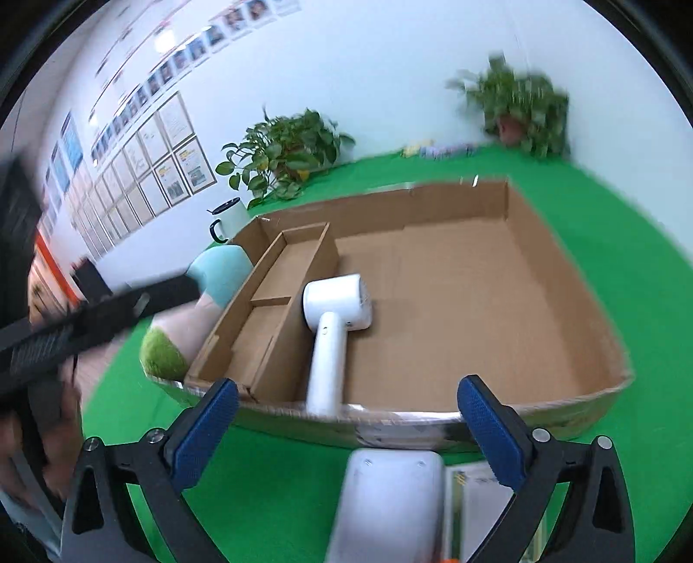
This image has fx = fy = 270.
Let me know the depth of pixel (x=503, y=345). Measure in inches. 9 inches
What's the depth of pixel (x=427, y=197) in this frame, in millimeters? 384 millimeters
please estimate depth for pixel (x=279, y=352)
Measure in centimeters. 23 centimeters
